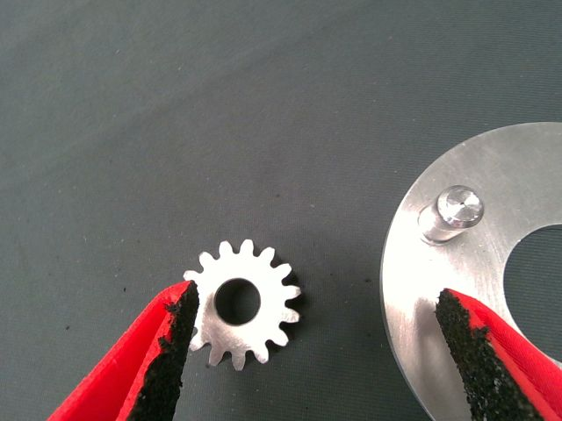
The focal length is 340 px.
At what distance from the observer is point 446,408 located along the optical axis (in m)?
0.113

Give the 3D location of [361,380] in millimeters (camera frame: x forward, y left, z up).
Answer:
(123, -27, -60)

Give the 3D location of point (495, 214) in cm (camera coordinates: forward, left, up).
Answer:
(12.8, -7.9, 0.0)

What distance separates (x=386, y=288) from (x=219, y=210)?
73mm

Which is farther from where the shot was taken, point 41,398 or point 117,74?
point 117,74

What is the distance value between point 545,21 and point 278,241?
15.8cm

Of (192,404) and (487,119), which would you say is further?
(487,119)

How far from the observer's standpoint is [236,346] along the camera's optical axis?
105 millimetres

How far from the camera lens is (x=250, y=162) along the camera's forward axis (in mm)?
148

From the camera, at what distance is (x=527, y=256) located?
0.129 metres

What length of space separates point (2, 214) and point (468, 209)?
0.623ft

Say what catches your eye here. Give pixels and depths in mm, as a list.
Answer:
- bare pin (452, 211): 106 mm
- mat (264, 105): 155 mm

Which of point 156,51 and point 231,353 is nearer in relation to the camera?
point 231,353

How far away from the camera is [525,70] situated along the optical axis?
0.149 metres

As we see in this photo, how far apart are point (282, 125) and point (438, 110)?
0.068 meters

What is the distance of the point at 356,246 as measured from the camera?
0.136 m

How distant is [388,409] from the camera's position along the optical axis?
12.0 cm

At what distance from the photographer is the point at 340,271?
134 mm
